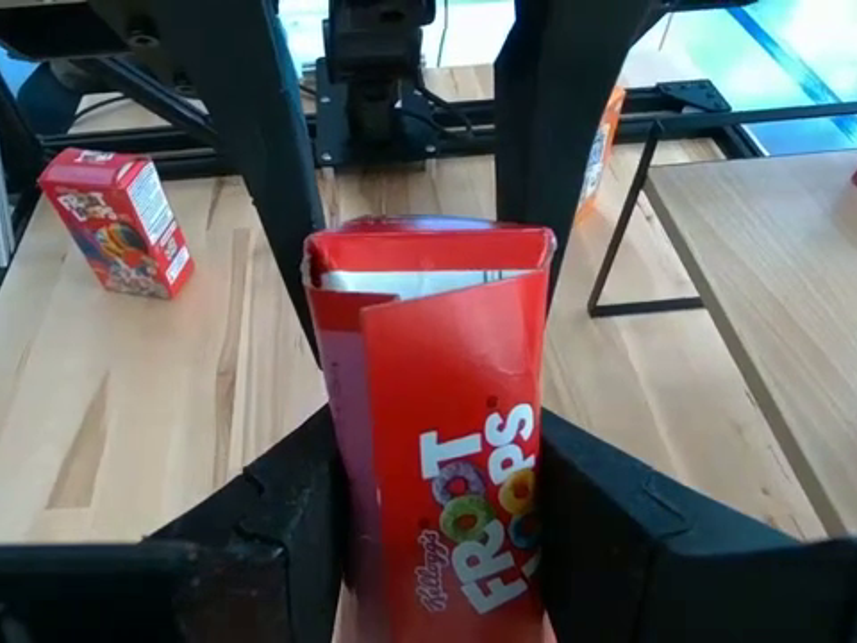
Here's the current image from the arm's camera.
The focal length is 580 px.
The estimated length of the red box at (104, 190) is 13 cm.
